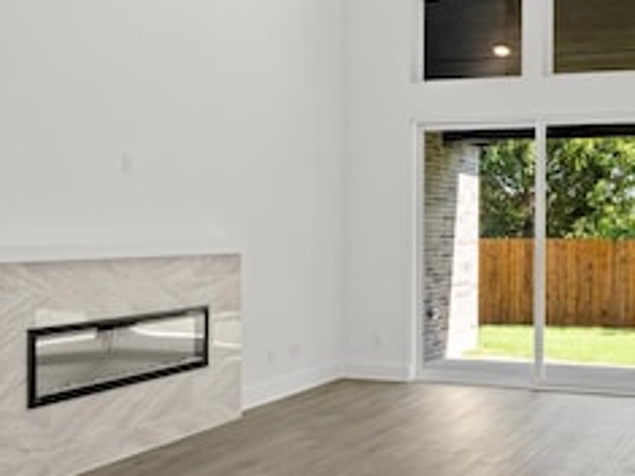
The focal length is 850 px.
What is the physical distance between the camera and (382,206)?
25.0 ft

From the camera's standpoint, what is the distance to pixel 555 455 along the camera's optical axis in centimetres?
485

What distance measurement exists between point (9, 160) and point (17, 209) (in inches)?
10.1

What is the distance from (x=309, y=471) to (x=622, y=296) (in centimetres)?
325

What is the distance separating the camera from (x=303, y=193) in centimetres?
722

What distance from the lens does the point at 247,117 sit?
259 inches

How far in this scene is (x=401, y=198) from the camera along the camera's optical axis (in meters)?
7.53

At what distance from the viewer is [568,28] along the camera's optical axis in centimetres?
686

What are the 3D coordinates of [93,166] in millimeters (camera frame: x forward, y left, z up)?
(5358, 1251, 421)

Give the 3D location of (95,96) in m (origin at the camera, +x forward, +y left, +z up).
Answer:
(5.38, 1.24, 0.84)

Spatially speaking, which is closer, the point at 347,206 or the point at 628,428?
the point at 628,428

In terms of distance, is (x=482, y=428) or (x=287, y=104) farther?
(x=287, y=104)

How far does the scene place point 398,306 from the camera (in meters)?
7.48

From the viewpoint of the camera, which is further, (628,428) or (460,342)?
(460,342)

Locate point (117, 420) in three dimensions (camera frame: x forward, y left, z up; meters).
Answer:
(5.29, 1.10, -1.06)

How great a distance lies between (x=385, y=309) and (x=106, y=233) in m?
2.88

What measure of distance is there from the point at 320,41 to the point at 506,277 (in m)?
2.59

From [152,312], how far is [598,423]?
3.01 m

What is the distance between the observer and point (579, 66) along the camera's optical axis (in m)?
6.78

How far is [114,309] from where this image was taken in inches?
209

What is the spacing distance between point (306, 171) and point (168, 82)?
1698 millimetres
